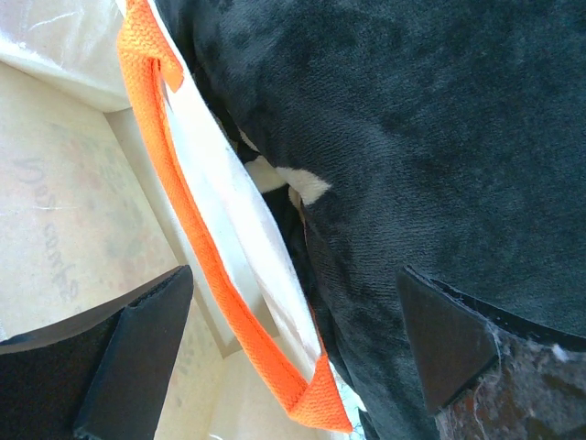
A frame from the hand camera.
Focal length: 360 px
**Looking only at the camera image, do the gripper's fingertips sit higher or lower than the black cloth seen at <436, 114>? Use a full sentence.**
In the camera image, the gripper's fingertips appear lower than the black cloth seen at <436, 114>.

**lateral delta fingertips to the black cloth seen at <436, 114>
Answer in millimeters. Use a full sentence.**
I need to move sideways to line up with the black cloth seen at <436, 114>, and the move is 66 millimeters right.

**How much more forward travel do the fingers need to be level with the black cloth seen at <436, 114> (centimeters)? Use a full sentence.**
The approach-axis offset between the TCP and the black cloth seen at <436, 114> is 6.5 centimeters.

